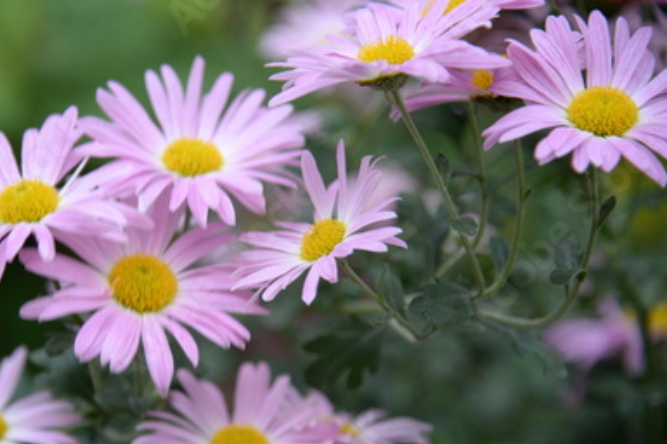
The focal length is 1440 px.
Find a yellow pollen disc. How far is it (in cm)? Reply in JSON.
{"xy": [603, 111], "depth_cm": 36.1}
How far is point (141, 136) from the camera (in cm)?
40.8
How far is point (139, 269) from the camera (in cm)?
38.9
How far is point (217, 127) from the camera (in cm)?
42.6
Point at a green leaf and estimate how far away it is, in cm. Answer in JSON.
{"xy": [343, 354], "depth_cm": 42.4}
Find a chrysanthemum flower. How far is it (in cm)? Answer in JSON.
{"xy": [19, 198], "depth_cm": 37.4}
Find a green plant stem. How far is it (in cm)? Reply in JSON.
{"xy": [439, 182], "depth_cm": 36.6}
